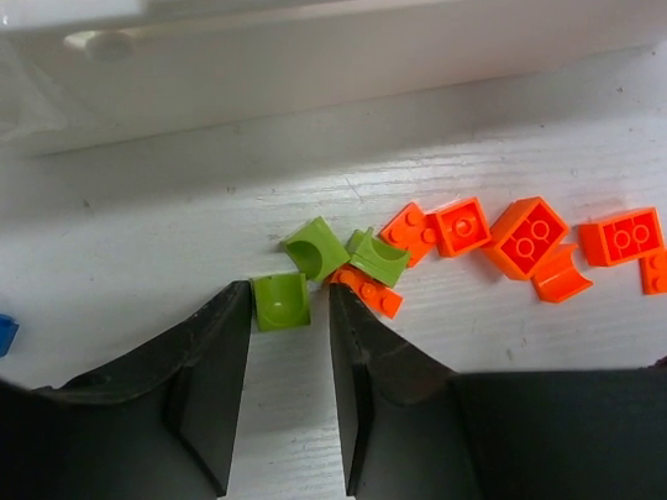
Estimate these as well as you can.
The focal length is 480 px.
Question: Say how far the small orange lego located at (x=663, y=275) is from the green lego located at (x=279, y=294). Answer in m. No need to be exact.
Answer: approx 0.14 meters

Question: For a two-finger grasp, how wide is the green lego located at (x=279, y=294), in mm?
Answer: I'd say 16 millimeters.

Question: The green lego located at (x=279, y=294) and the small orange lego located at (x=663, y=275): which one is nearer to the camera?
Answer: Going with the green lego.

